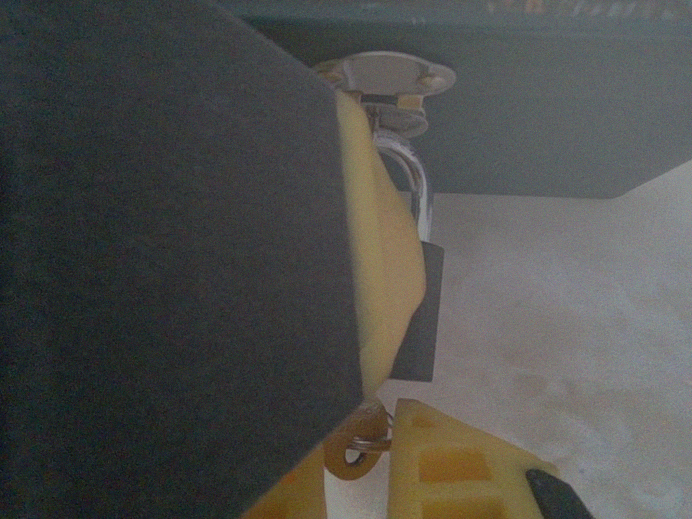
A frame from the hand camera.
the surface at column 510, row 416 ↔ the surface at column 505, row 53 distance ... 10 cm
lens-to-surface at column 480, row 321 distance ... 12 cm
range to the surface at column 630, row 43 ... 6 cm
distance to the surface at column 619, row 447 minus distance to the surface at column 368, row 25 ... 6 cm
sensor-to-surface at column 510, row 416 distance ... 12 cm
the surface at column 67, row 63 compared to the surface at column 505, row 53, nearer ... the surface at column 67, row 63
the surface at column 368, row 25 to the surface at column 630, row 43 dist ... 4 cm
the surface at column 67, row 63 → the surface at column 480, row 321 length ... 11 cm
